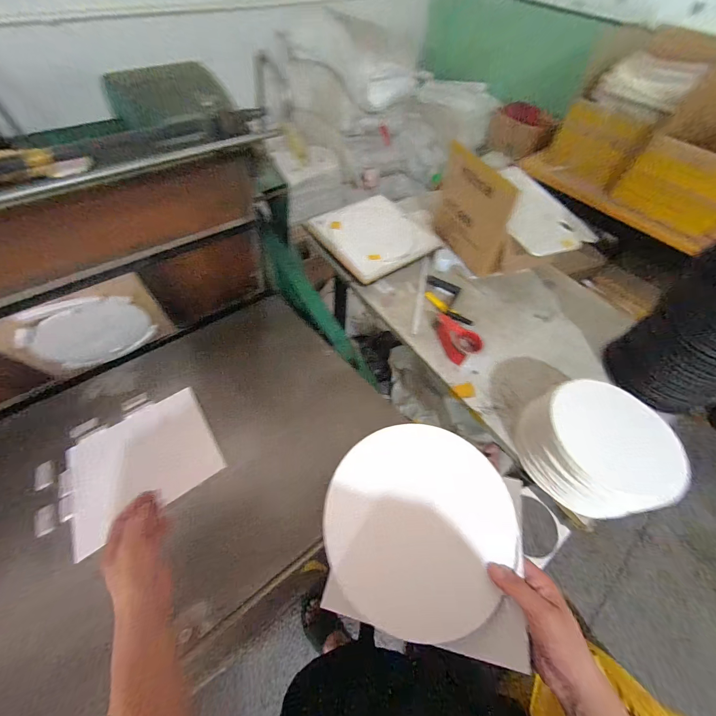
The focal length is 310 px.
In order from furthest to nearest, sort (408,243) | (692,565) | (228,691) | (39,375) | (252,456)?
(692,565), (408,243), (39,375), (252,456), (228,691)

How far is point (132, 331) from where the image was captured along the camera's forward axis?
34.02 inches

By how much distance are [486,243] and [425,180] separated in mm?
1346

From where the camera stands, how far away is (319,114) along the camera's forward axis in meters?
1.85

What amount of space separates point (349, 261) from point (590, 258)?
5.144 ft

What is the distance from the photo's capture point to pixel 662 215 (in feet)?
4.52

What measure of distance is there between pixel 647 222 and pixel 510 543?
1799 mm

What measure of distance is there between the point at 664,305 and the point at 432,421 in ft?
3.08

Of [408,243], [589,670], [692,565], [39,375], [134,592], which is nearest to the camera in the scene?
[589,670]

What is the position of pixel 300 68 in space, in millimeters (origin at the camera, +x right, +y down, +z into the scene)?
(-326, -1636, 1730)

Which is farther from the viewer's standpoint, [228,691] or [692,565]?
[692,565]

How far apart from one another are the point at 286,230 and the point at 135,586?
85.9cm

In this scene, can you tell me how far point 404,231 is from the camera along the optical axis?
1.11 m

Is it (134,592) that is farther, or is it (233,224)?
(233,224)

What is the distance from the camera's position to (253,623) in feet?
1.48

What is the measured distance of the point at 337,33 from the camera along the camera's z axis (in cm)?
153.4

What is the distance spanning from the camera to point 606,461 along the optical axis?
0.69 metres

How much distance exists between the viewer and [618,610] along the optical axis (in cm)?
125.1

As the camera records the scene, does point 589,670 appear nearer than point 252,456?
Yes

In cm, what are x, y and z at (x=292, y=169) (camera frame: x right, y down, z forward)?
(-33.8, -96.9, 156.9)

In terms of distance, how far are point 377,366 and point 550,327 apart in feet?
2.72

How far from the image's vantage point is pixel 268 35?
1620 mm

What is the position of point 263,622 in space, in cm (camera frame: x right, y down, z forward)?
(-14.0, 39.4, 45.6)
